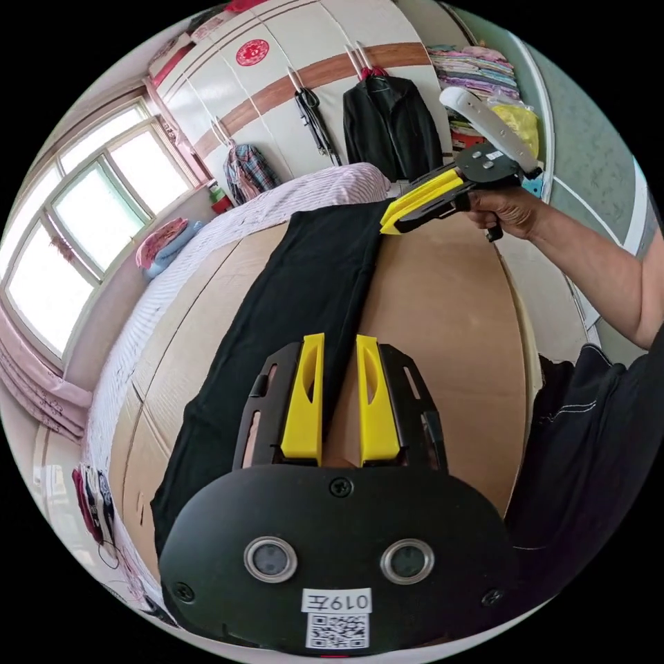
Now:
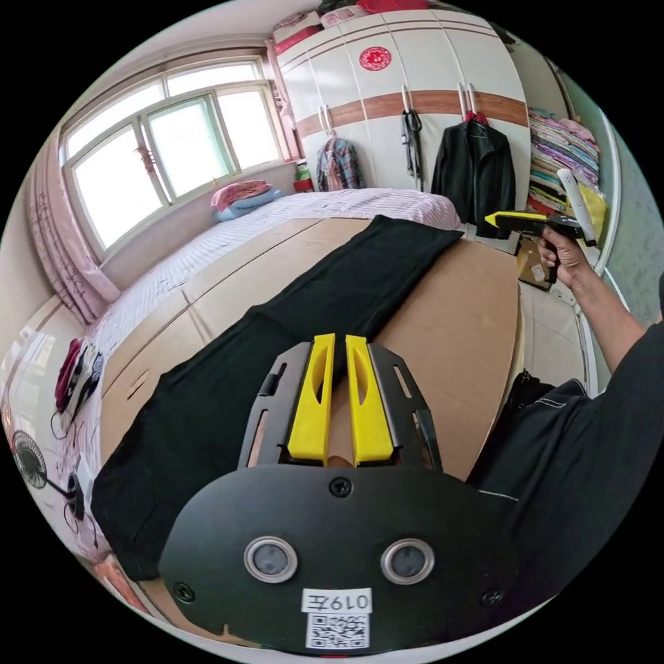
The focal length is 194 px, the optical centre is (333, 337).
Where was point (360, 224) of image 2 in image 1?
[280, 230]
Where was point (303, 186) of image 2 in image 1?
[221, 206]
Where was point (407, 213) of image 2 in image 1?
[329, 196]
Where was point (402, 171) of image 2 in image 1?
[313, 152]
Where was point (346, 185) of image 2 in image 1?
[261, 188]
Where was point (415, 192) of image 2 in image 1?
[332, 169]
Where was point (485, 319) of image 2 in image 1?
[475, 321]
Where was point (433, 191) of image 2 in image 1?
[351, 161]
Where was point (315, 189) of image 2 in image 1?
[234, 204]
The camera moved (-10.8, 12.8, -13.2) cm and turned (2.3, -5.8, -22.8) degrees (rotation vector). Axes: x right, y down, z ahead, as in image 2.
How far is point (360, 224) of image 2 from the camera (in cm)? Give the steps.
Match in image 1: (280, 230)
Lens distortion: too large to triangulate
Depth ≈ 86.0 cm
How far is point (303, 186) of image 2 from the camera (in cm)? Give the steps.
Match in image 1: (221, 206)
Lens distortion: too large to triangulate
Depth ≈ 311.9 cm
